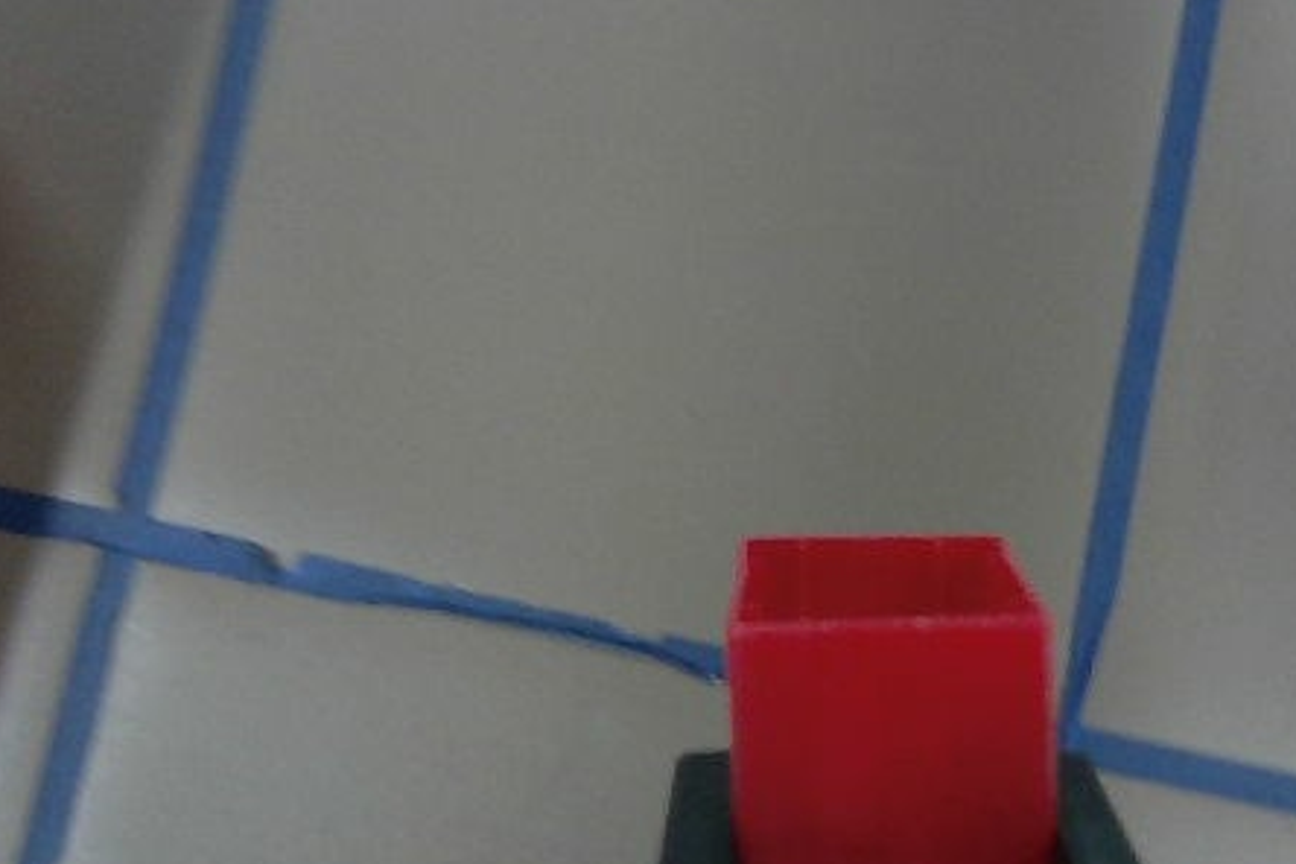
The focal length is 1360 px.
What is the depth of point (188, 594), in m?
0.356
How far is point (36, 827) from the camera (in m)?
0.345
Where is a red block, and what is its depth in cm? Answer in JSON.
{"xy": [888, 655], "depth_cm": 13.6}
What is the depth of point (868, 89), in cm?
39.5
